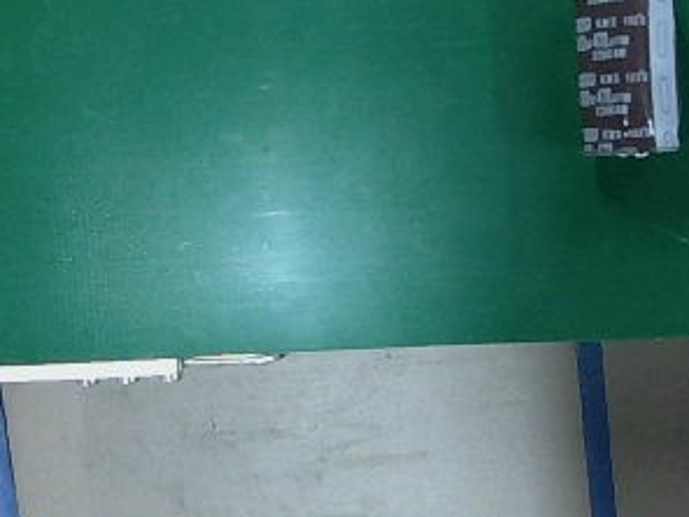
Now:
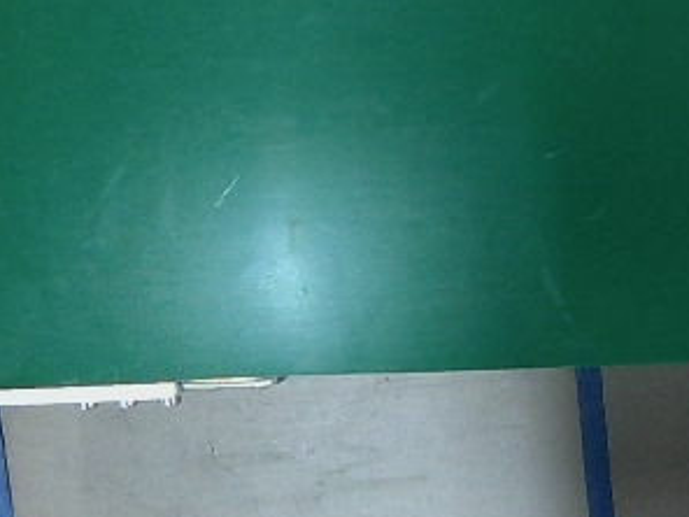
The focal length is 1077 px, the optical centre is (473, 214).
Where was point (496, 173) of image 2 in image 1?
[497, 149]
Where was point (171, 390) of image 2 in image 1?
[172, 366]
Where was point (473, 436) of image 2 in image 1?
[474, 413]
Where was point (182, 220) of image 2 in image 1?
[183, 196]
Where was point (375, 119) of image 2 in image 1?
[376, 95]
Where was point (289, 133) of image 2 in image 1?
[290, 109]
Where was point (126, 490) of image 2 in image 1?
[128, 466]
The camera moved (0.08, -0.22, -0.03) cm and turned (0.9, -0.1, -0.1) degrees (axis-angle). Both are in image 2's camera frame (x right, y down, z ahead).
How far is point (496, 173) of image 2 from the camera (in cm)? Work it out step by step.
Same point in image 1: (497, 149)
Lens distortion: small
With the camera's turn undone = (497, 149) rotated by (-0.9, 0.1, 0.1) degrees = (499, 166)
Disparity in y = 166 − 173 = -7 px, too small to triangulate
Depth by eye ≈ 34.9 cm
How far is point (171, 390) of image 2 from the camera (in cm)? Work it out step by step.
Same point in image 1: (172, 366)
Lens distortion: small
With the camera's turn undone = (172, 366) rotated by (-0.9, 0.1, 0.1) degrees = (173, 383)
Disparity in y = 383 − 390 = -7 px, too small to triangulate
Depth by eye ≈ 35.7 cm
